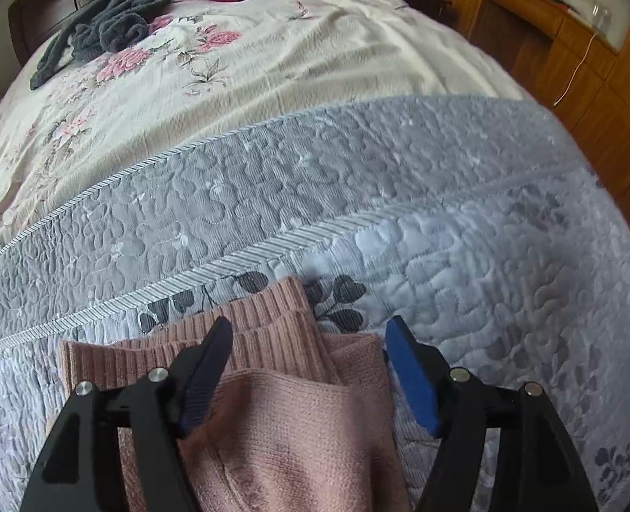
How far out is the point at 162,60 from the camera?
0.372 m

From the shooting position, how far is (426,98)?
29.2 centimetres

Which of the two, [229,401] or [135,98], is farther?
[135,98]

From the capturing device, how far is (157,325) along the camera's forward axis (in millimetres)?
206

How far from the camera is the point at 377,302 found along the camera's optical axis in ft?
0.634

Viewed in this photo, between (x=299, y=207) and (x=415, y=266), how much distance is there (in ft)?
0.336

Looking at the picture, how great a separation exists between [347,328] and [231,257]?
0.345 ft

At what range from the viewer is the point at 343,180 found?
0.761 ft

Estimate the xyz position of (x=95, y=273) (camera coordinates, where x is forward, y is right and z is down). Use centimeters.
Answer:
(23.1, -24.1, 1.9)

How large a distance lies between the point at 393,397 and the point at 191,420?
14.3 cm

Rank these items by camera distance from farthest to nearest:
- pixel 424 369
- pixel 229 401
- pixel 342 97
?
pixel 342 97, pixel 229 401, pixel 424 369

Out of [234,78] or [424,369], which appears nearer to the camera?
[424,369]

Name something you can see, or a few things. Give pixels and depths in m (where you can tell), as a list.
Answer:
- grey quilted bedspread [465, 210]: 0.212 m
- folded pink sweater [291, 429]
- dark grey garment [107, 26]
- cream floral sheet [263, 62]: 0.337 m

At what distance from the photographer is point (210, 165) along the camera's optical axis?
0.251 meters

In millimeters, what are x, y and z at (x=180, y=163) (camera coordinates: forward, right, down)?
(258, -144, -99)

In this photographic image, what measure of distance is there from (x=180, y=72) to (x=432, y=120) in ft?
1.320

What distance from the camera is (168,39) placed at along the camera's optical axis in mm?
402

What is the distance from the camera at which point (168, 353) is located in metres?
0.158
